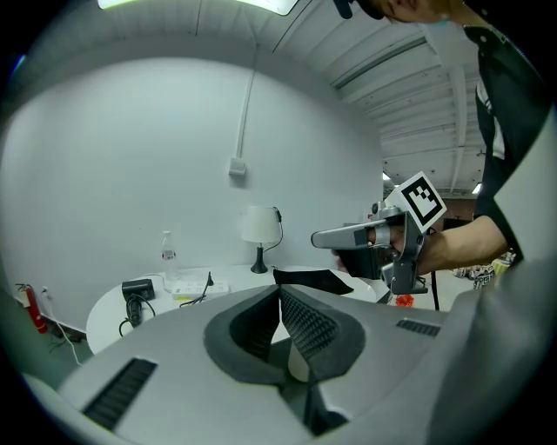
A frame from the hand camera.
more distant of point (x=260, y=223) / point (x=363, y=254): point (x=260, y=223)
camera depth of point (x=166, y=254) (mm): 463
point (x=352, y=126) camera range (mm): 1166
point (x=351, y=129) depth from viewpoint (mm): 1158
